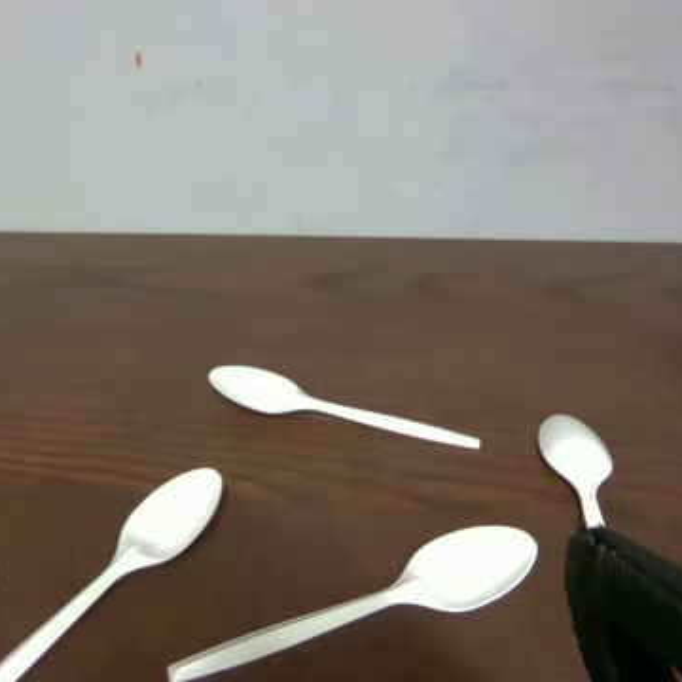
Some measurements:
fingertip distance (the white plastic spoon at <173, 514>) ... 222 millimeters
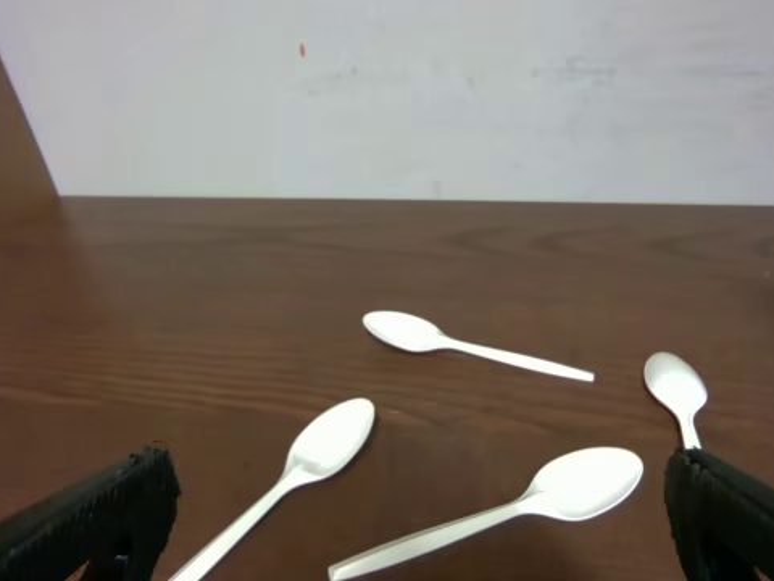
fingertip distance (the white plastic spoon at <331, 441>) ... 221 millimeters
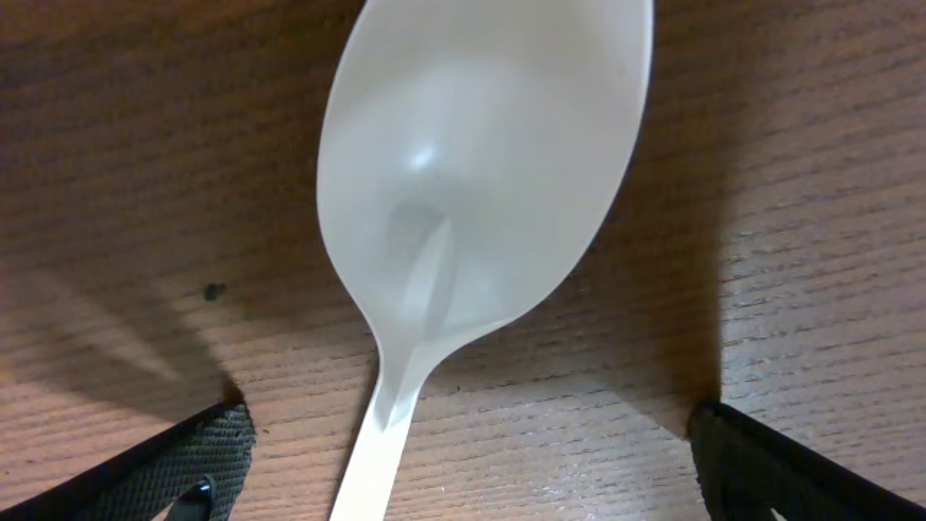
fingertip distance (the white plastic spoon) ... 62 millimeters
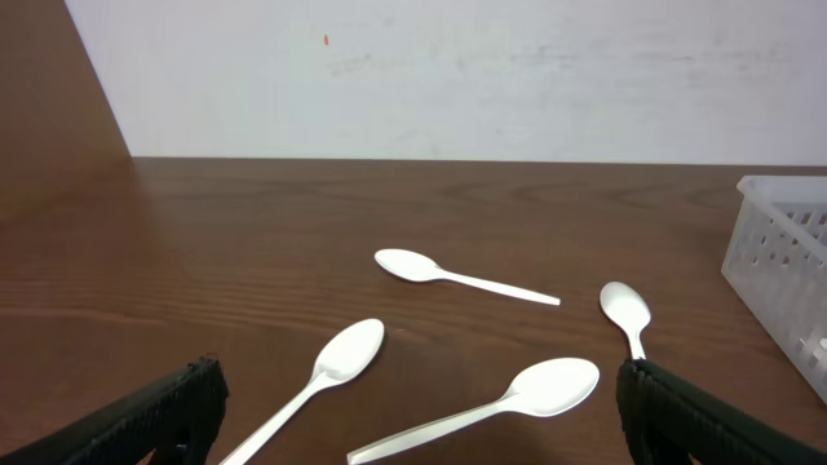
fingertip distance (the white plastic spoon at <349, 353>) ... 220 millimeters
